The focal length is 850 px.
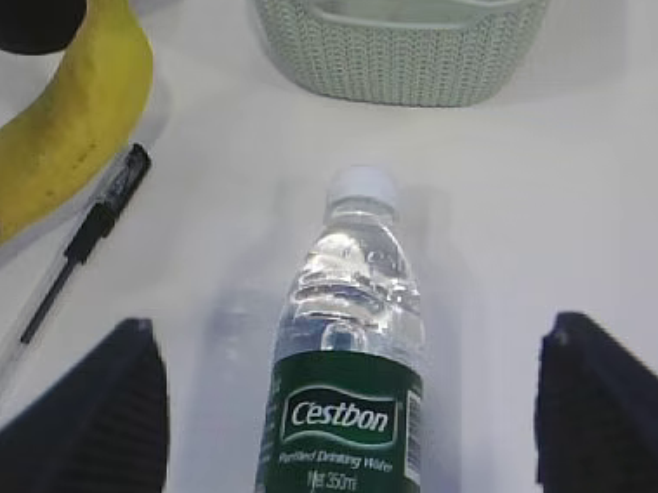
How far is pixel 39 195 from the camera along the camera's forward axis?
35.2 cm

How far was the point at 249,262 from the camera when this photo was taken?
1.331ft

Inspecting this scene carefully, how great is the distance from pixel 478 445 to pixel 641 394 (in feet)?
0.901

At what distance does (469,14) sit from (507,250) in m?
0.113

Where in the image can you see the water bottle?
[342, 370]

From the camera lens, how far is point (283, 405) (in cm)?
31.9

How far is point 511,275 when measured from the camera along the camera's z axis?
1.292 feet

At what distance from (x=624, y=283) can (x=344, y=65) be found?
16.6 centimetres

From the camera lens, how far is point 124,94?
13.43 inches

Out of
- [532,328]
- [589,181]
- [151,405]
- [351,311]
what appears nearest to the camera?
[151,405]

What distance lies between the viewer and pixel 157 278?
404 mm

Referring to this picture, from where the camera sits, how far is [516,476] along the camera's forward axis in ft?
1.155

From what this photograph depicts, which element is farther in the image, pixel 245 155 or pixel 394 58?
pixel 245 155

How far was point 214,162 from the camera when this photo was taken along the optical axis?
1.426 ft

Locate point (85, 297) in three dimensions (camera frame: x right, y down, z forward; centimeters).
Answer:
(-11.2, 2.3, 40.2)

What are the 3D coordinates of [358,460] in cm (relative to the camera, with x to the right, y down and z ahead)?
(1.0, 7.3, 30.2)

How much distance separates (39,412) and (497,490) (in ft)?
0.936

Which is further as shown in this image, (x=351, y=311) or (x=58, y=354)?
(x=58, y=354)
